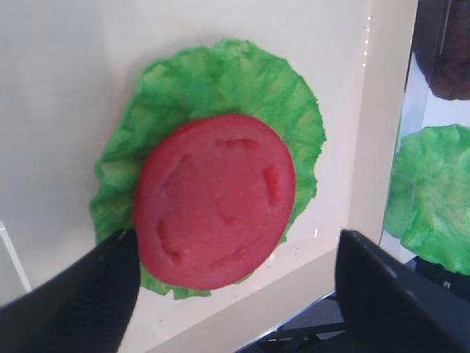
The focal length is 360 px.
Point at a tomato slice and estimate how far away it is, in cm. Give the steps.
Pixel: (215, 199)
Opposite edges: (214, 117), (214, 289)
Apparent size = 289 − 117 = 172 px
True size ≈ 7.9 cm
Depth = focal length × true size / apparent size = 360 × 7.9 / 172 = 16.5 cm
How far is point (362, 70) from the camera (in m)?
0.231
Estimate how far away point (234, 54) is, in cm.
15.2
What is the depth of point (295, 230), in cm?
24.4
